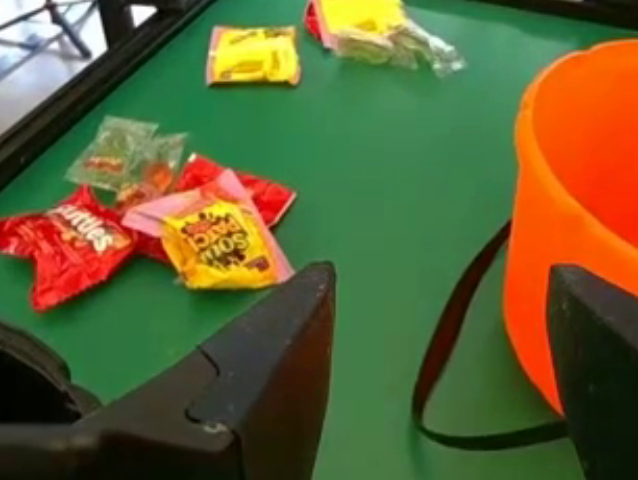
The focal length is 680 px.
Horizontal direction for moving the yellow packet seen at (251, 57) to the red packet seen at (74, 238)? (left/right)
left
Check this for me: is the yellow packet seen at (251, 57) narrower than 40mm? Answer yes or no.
no
